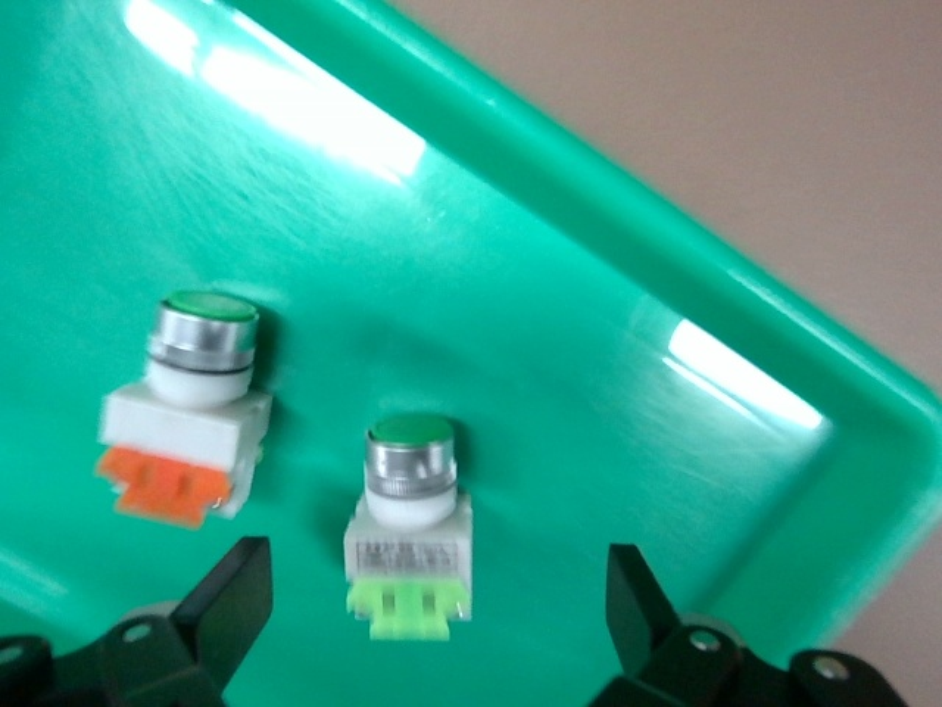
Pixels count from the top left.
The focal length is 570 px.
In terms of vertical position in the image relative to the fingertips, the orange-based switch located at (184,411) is further up.
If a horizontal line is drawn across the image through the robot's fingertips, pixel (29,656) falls below it.
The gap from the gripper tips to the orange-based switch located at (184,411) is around 9 centimetres.
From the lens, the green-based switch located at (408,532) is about 17 centimetres away.
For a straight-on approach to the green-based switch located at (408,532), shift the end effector 1 centimetre to the left and 1 centimetre up.
